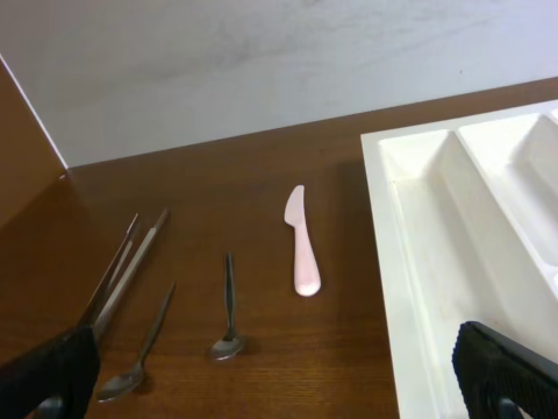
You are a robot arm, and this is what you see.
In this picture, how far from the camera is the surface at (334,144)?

51.2 cm.

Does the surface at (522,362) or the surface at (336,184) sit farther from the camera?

The surface at (336,184).

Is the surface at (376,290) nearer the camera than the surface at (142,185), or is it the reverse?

The surface at (376,290).

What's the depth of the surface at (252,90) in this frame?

57.1 cm.

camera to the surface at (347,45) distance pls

52.4 cm.

